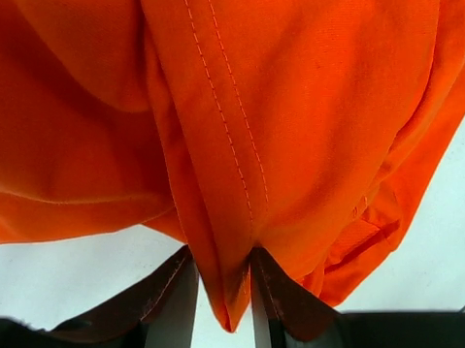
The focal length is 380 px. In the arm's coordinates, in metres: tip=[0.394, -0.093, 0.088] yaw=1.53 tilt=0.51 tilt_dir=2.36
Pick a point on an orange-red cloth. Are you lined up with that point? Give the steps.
Orange-red cloth: pixel (230, 112)
Going straight down, the gripper lands at: (224, 254)
Gap right in the image ≈ 0.000 m
Gap up in the image ≈ 0.058 m
Image right, in the arm's axes = (cos(yaw), sin(yaw)) = (cos(1.53), sin(1.53)) = (0.041, 0.999)
Image up, in the arm's axes = (-sin(yaw), cos(yaw)) = (-0.999, 0.041)
Move = gap right × image right + gap up × image up = 0.000 × (0.041, 0.999) + 0.058 × (-0.999, 0.041) = (-0.058, 0.002) m
New position = tip + move = (0.394, -0.093) + (-0.058, 0.002) = (0.336, -0.091) m
Distance to move = √((-0.058)² + 0.002²) = 0.058 m
Lined up (within 0.02 m)? 0.058 ≥ 0.02, so no
